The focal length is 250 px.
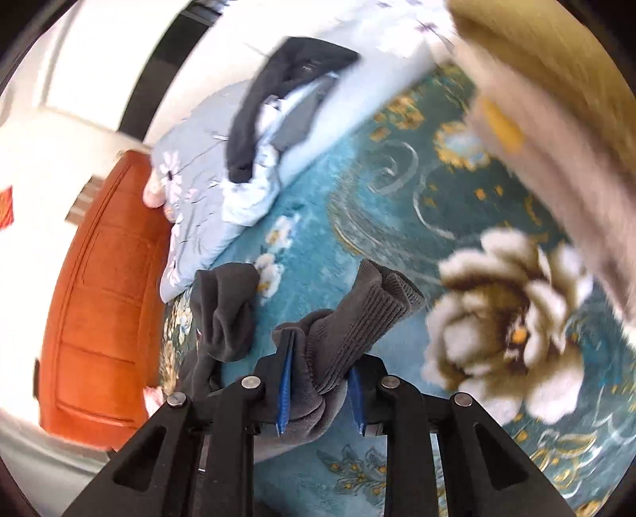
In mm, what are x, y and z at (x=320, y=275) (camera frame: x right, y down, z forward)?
(6, 4, 324)

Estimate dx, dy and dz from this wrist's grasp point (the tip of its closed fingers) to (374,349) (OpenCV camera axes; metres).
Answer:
(0.057, 0.040, 0.101)

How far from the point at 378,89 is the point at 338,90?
94 millimetres

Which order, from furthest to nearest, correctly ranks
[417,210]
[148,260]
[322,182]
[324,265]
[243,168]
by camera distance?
1. [148,260]
2. [243,168]
3. [322,182]
4. [324,265]
5. [417,210]

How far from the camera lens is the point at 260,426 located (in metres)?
0.066

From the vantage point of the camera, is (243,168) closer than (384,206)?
No

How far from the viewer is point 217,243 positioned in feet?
1.948

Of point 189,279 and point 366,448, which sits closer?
point 366,448

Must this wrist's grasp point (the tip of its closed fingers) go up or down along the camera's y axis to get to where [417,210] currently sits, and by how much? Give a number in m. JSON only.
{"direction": "up", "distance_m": 0.103}

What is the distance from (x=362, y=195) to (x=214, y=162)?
0.783 meters

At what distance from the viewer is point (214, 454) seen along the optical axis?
0.046 meters

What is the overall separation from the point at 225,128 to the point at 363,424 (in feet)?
3.669

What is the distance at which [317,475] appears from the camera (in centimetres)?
22.0

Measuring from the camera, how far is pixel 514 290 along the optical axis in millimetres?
146

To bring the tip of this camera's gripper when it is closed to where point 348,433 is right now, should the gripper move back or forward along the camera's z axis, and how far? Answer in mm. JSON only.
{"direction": "forward", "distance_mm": 86}

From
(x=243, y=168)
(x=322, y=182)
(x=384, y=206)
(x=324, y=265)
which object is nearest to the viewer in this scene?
(x=384, y=206)

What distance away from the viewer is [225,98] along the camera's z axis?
3.037ft

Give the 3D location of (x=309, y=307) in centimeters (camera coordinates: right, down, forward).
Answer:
(-1.0, 4.6, 32.4)

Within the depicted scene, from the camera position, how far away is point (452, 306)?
185 mm

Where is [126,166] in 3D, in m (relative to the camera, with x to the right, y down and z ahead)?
(-1.293, -0.725, 1.165)

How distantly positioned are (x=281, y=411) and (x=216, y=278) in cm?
36.1

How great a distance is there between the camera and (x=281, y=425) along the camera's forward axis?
0.065 metres

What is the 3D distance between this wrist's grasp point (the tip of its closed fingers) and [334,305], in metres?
0.161

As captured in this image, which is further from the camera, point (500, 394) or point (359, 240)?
point (359, 240)

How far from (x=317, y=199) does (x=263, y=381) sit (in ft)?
1.128

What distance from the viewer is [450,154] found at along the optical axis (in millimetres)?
224

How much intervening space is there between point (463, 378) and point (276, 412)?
0.164 meters
